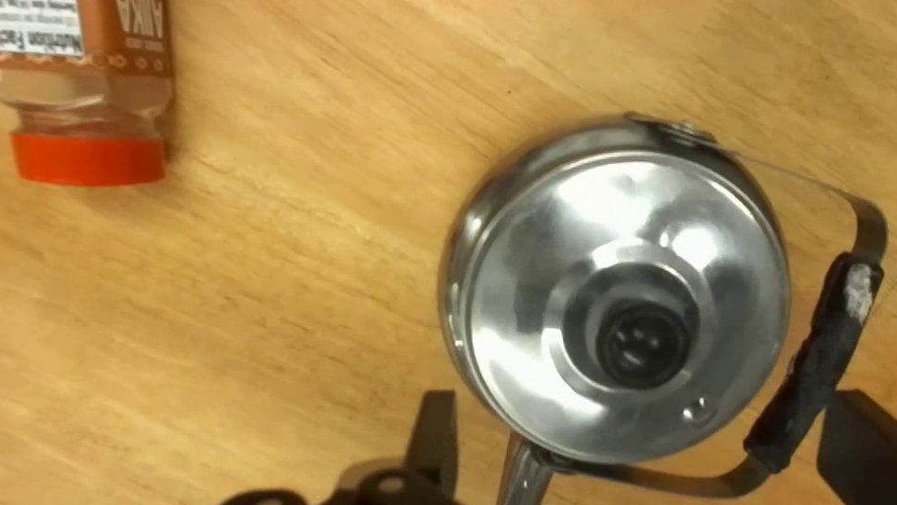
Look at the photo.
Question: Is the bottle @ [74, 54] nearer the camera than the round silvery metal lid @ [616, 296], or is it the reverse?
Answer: The round silvery metal lid.

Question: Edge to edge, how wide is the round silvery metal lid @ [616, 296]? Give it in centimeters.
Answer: Around 9.9 cm.

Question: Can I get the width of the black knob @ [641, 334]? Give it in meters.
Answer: Around 0.024 m.

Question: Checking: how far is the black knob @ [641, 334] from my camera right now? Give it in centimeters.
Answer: Around 17.2 cm.

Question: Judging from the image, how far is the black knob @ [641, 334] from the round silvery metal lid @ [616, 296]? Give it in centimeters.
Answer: Around 1.1 cm.

